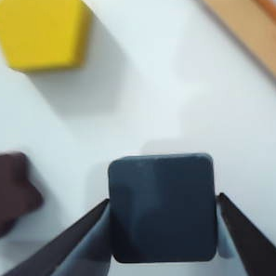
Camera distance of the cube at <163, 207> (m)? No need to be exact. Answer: About 0.12 metres.
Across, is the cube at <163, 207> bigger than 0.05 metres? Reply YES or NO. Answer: NO.
